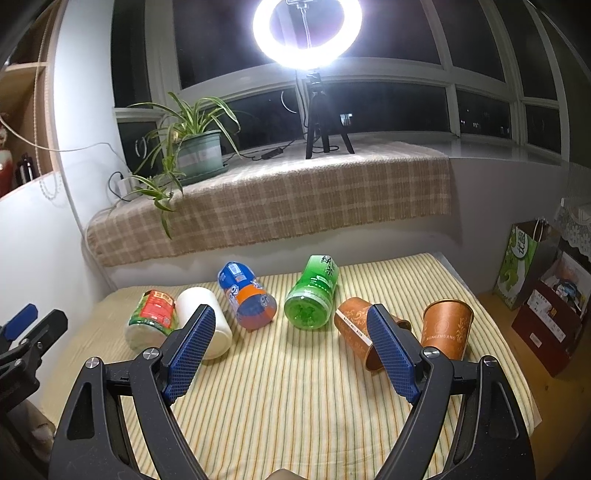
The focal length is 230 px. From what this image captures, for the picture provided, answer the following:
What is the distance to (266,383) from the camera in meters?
0.240

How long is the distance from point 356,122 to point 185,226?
0.981m

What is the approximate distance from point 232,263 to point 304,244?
149mm

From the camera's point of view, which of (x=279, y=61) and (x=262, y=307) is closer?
(x=262, y=307)

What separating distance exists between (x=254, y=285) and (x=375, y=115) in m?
1.090

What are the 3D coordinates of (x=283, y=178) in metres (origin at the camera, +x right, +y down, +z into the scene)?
(-0.013, -0.117, 0.387)

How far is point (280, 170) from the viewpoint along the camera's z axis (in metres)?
0.404

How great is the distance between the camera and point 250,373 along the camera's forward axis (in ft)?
0.842

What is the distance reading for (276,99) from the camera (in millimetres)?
957

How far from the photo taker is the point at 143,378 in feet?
0.184

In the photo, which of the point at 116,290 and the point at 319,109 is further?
the point at 116,290

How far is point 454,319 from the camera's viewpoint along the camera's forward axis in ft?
0.631

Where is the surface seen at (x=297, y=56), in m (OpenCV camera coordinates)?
(0.013, -0.408, 0.363)

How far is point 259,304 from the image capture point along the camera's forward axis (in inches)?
12.17

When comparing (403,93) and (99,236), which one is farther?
(403,93)

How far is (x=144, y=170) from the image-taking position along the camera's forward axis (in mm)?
817

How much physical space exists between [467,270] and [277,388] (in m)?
0.572

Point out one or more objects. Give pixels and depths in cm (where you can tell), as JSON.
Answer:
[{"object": "orange cup", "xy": [356, 330], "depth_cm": 23.3}, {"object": "green cup", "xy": [312, 294], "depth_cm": 28.5}, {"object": "blue-orange cup", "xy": [247, 299], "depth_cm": 30.0}, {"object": "striped cloth", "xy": [295, 398], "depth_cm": 21.7}, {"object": "red-green cup", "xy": [151, 319], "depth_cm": 26.1}, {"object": "white cup", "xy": [199, 300]}]
